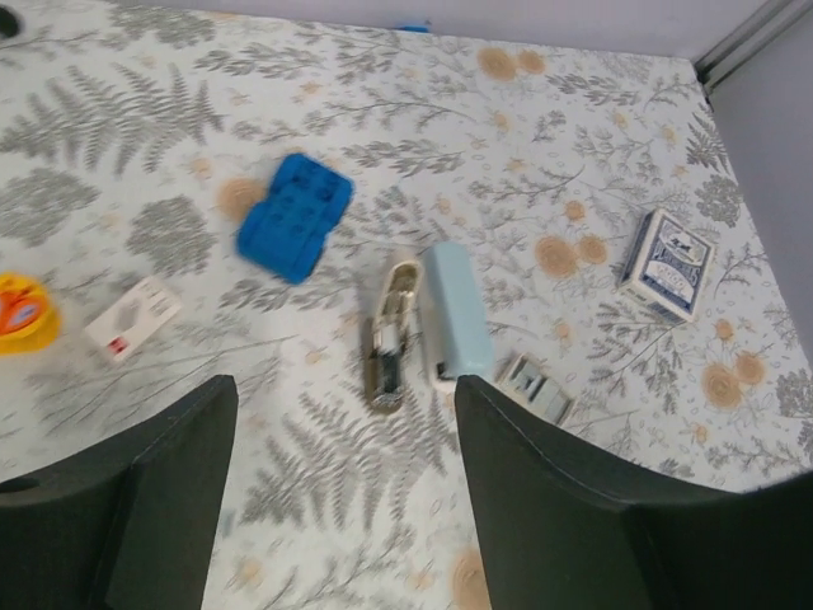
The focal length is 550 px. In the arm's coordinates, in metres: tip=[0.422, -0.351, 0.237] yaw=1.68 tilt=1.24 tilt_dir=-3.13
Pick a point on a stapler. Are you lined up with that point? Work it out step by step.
Stapler: at (456, 342)
Going straight down, the gripper lands at: (255, 456)
Offset right in the image ≈ 0.119 m
Offset up in the image ≈ 0.071 m
Image right, in the arm's axes = (cos(yaw), sin(yaw)) = (cos(1.68), sin(1.68)) = (-0.109, 0.994)
Image up, in the arm's axes = (-sin(yaw), cos(yaw)) = (-0.994, -0.109)
Move = offset right × image right + offset up × image up = 0.119 × (-0.109, 0.994) + 0.071 × (-0.994, -0.109) = (-0.084, 0.111) m
Goal = tip + move = (0.422, -0.351) + (-0.084, 0.111) = (0.338, -0.240) m
Length of the move = √((-0.084)² + 0.111²) = 0.139 m
Lined up (within 0.02 m)? 0.139 ≥ 0.02, so no
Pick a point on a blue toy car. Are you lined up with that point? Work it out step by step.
Blue toy car: at (288, 223)
Going straight down, the gripper lands at: (255, 456)
Offset right in the image ≈ 0.008 m
Offset up in the image ≈ 0.150 m
Image right, in the arm's axes = (cos(yaw), sin(yaw)) = (cos(1.68), sin(1.68)) = (-0.109, 0.994)
Image up, in the arm's axes = (-sin(yaw), cos(yaw)) = (-0.994, -0.109)
Move = offset right × image right + offset up × image up = 0.008 × (-0.109, 0.994) + 0.150 × (-0.994, -0.109) = (-0.150, -0.008) m
Goal = tip + move = (0.422, -0.351) + (-0.150, -0.008) = (0.272, -0.359) m
Length of the move = √((-0.150)² + (-0.008)²) = 0.150 m
Lined up (within 0.02 m)? 0.150 ≥ 0.02, so no
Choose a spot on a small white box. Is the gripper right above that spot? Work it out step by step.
Small white box: at (120, 329)
Going straight down, the gripper lands at: (255, 456)
Offset right in the image ≈ -0.091 m
Offset up in the image ≈ 0.073 m
Image right, in the arm's axes = (cos(yaw), sin(yaw)) = (cos(1.68), sin(1.68)) = (-0.109, 0.994)
Image up, in the arm's axes = (-sin(yaw), cos(yaw)) = (-0.994, -0.109)
Move = offset right × image right + offset up × image up = -0.091 × (-0.109, 0.994) + 0.073 × (-0.994, -0.109) = (-0.063, -0.098) m
Goal = tip + move = (0.422, -0.351) + (-0.063, -0.098) = (0.359, -0.449) m
Length of the move = √((-0.063)² + (-0.098)²) = 0.117 m
Lined up (within 0.02 m)? 0.117 ≥ 0.02, so no
